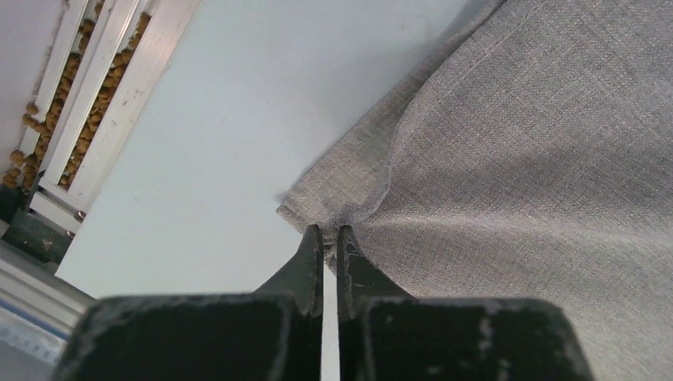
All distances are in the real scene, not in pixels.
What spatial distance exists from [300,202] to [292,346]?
0.512 ft

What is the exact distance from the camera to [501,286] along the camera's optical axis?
16.3cm

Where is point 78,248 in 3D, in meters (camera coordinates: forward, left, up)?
(0.253, 0.195, -0.042)

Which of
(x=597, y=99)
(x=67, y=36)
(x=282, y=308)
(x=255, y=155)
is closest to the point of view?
(x=282, y=308)

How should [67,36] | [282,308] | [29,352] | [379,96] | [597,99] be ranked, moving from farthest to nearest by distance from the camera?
[29,352] > [67,36] > [379,96] > [597,99] > [282,308]

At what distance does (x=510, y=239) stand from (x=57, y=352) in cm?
43.0

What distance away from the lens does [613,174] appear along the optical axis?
0.134 m

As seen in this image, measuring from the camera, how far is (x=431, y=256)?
159 millimetres

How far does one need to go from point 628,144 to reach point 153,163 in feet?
0.761

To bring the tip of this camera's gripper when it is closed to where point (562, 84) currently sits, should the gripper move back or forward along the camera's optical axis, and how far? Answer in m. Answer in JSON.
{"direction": "back", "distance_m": 0.023}

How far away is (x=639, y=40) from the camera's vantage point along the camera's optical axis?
12.3cm

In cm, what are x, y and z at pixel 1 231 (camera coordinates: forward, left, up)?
(28.7, 28.5, -3.3)

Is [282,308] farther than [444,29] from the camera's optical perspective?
No

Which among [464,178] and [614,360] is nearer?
[464,178]

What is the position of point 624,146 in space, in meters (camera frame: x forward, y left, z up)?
(0.130, -0.111, 0.018)

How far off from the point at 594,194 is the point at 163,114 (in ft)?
0.680

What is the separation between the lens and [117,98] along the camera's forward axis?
20.3cm

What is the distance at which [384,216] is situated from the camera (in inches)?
6.04

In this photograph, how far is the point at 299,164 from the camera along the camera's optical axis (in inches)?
7.33

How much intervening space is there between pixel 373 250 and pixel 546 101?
3.67 inches

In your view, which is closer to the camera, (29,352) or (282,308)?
(282,308)

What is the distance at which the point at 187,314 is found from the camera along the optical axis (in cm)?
3.3

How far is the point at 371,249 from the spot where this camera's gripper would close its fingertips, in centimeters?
2.1

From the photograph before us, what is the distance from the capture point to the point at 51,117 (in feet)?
0.825

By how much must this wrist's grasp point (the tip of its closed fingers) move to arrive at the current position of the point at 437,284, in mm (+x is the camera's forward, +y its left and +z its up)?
(15, -50, -27)

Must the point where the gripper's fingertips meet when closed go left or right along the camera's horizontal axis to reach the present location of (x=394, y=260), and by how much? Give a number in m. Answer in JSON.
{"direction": "right", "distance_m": 0.028}

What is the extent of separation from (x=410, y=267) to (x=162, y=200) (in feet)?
0.519
